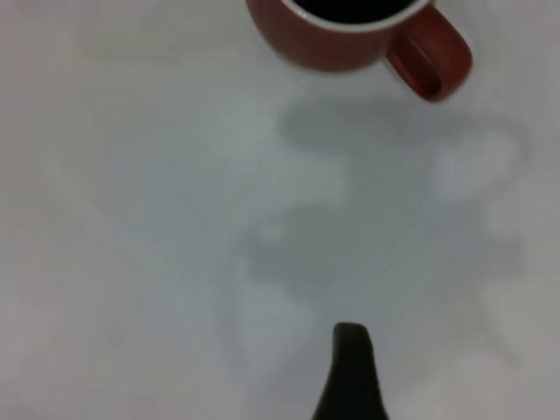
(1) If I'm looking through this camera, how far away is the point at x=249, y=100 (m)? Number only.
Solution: 0.307
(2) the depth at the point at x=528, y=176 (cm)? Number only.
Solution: 31.9
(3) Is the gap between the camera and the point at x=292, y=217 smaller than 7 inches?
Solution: no
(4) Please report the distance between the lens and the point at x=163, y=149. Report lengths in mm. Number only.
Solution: 307
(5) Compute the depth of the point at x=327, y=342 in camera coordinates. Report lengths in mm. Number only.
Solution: 325
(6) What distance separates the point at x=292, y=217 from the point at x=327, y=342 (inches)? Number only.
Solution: 3.1
